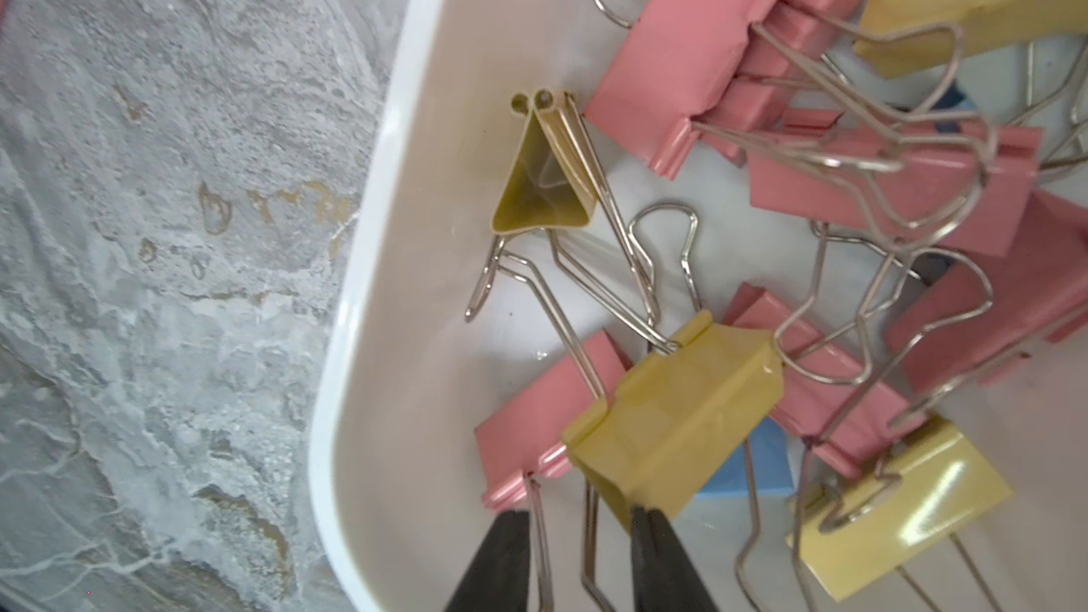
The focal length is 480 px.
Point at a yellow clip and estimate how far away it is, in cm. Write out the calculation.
Pixel: (691, 399)
Edge pixels: (598, 491), (771, 335)
Size in the image = sqrt((771 - 598)**2 + (491 - 335)**2) = 233 px
True size ~ 5.1 cm
Depth = focal length * true size / size in the image = 480 * 5.1 / 233 = 10.5 cm
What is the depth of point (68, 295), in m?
0.180
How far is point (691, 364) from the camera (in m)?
0.115
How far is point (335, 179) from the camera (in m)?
0.155
